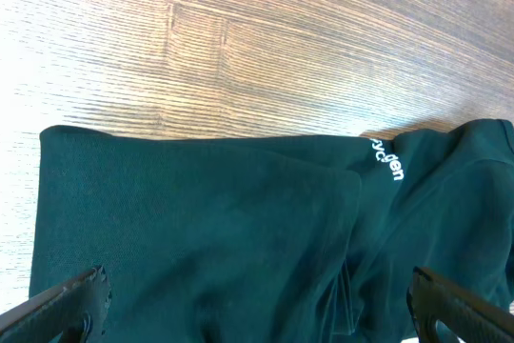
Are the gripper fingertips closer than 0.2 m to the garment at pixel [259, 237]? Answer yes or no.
Yes
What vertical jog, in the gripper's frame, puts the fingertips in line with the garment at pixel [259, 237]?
Down: 0.058 m
